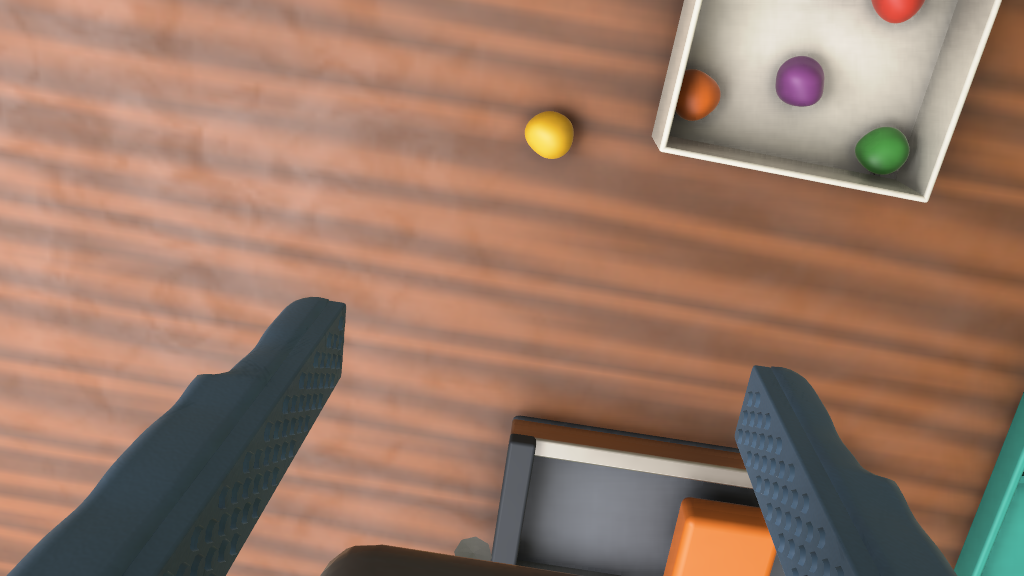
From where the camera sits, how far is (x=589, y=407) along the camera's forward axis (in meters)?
0.485

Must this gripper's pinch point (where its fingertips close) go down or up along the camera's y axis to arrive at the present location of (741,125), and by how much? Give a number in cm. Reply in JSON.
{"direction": "up", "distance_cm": 9.9}

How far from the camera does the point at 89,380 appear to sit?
500 mm

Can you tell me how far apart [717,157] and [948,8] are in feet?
0.437

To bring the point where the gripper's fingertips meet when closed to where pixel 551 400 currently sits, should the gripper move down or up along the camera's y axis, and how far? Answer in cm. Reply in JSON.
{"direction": "down", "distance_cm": 4.9}

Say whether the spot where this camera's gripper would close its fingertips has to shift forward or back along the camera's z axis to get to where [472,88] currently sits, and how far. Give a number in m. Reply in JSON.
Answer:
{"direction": "forward", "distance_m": 0.259}

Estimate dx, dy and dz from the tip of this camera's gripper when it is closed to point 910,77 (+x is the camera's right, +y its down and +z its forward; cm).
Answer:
(19.0, -12.0, 24.1)

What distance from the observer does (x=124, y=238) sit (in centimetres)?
46.7

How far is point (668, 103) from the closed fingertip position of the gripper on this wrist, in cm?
25.6

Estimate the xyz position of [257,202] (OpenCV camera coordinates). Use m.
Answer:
(-0.140, -0.047, 0.455)

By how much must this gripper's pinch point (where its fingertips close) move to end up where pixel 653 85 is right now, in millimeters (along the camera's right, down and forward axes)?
(65, -119, 253)

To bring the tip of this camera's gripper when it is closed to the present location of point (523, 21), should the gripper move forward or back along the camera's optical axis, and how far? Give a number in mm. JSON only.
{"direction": "forward", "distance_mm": 246}

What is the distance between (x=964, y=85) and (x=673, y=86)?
130mm

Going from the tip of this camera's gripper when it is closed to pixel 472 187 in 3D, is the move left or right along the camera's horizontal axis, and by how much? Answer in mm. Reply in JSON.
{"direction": "left", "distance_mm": 27}

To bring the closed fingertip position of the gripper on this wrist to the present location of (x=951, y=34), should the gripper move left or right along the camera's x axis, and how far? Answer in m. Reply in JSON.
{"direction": "right", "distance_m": 0.203}

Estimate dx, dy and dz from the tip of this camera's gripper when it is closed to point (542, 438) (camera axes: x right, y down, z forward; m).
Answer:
(0.011, 0.068, 0.301)

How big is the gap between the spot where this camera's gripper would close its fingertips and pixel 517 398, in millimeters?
322

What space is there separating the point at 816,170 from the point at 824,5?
0.079 m

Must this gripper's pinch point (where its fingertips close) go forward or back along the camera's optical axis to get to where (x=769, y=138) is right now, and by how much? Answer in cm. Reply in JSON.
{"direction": "forward", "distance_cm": 25.6}

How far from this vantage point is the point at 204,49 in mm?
428
